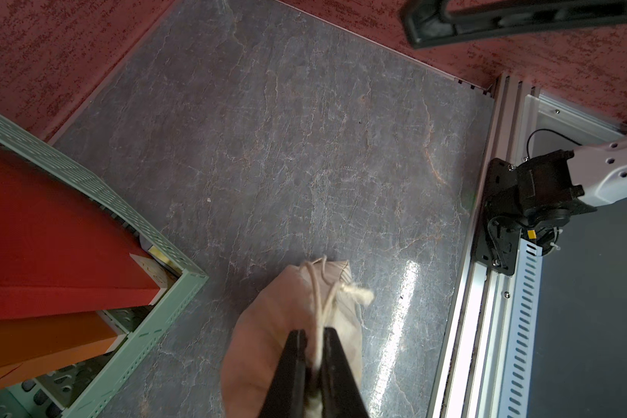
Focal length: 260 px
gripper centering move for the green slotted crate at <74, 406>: Left by 9 inches and down by 8 inches.
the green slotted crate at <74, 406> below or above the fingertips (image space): Below.
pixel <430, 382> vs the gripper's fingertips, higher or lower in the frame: Lower.
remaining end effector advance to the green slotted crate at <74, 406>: 3 inches.
